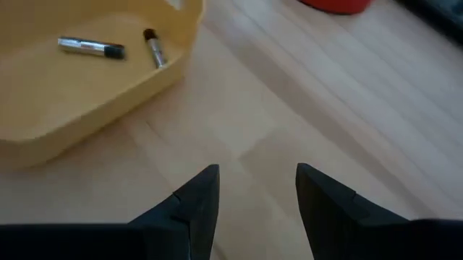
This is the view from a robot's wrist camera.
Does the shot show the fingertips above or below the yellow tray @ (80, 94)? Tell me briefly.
The fingertips appear below the yellow tray @ (80, 94) in the shot.

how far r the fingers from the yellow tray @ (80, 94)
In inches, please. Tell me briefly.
5.2 inches, roughly.

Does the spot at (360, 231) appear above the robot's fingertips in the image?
No.

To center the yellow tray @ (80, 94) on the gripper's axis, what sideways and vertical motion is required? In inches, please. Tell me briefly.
Shift 4.5 inches to the left and 0.9 inches up.

